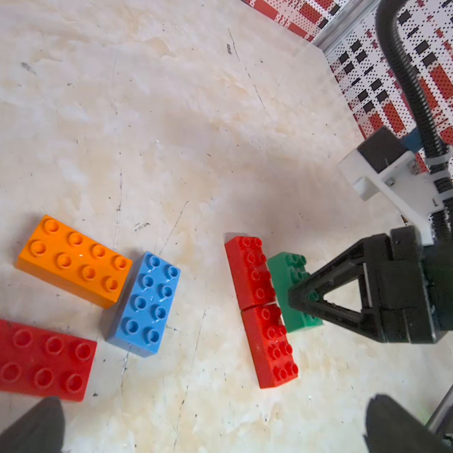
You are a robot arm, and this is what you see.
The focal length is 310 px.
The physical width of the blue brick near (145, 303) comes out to 3.3 cm.
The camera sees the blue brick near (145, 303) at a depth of 21.2 cm.
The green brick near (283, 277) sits 28.5 cm from the camera.
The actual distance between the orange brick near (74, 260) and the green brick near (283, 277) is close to 17.7 cm.
